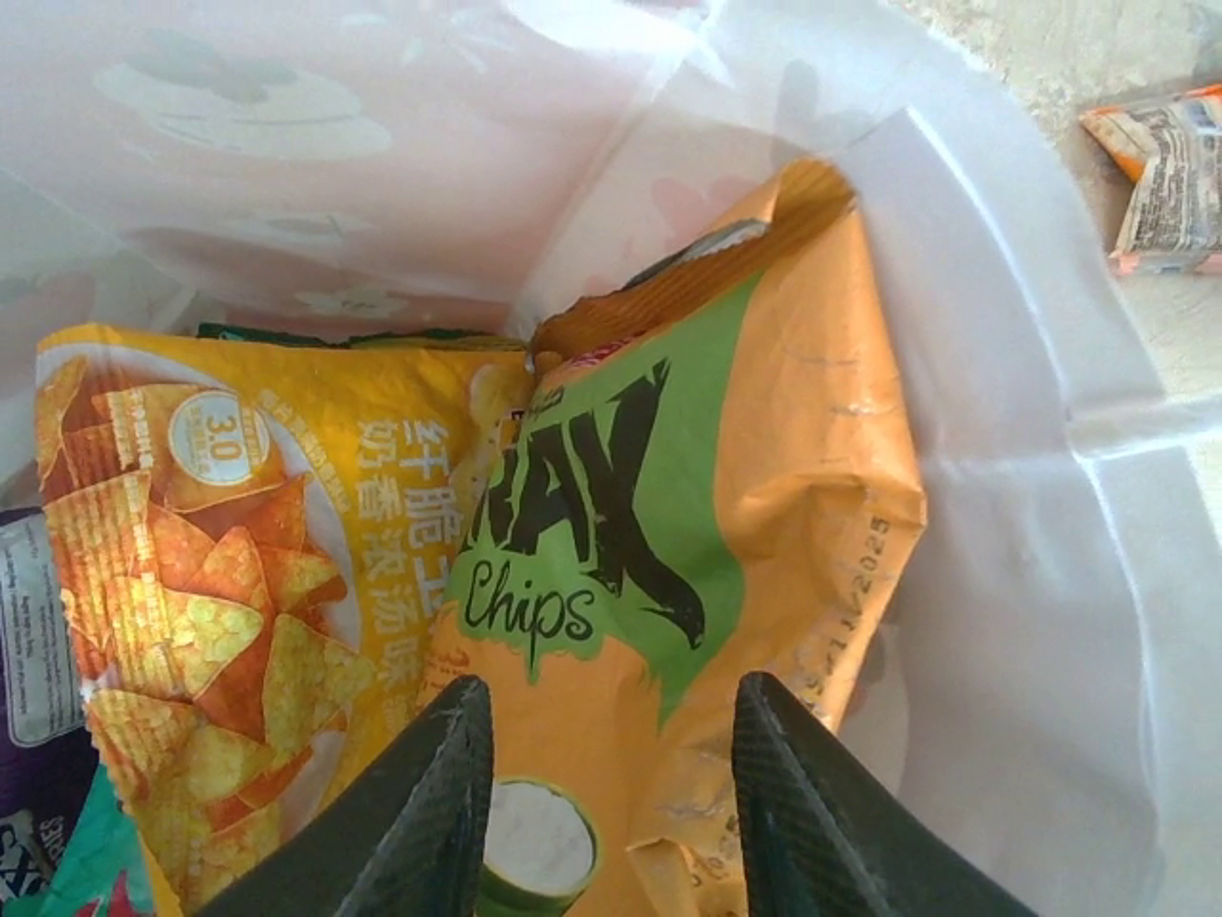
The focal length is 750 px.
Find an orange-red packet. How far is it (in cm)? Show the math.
Location: (1161, 172)
Edge pixels: (1151, 98), (1155, 269)
Span in the image = √((1155 − 1151)² + (269 − 98)²) = 171 px
Real span ≈ 8.4 cm
Depth = focal length × real span / span in the image = 750 × 8.4 / 171 = 36.8 cm
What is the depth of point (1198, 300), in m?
0.377
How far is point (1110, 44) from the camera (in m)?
0.379
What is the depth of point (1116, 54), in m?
0.380
